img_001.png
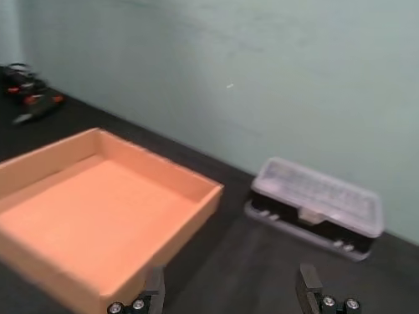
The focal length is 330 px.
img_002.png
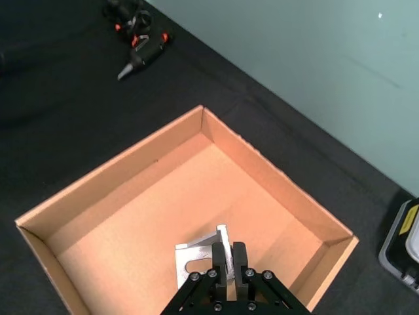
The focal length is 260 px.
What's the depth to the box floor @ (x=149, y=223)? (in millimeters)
248 mm.
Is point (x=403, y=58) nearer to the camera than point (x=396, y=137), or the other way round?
Point (x=403, y=58).
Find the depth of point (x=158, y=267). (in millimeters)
227 mm.
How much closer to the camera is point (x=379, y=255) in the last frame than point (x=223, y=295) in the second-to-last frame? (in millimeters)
55 mm.
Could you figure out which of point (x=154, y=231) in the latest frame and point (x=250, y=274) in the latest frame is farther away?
Point (x=154, y=231) in the latest frame.
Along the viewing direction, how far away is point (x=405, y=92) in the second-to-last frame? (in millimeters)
622 mm.
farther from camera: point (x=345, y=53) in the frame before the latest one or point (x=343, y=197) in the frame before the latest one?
Point (x=345, y=53) in the frame before the latest one.
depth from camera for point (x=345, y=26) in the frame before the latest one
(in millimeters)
628 mm.
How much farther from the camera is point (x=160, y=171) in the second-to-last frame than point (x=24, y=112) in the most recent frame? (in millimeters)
131 mm.
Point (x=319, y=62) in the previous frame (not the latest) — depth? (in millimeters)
673 mm.
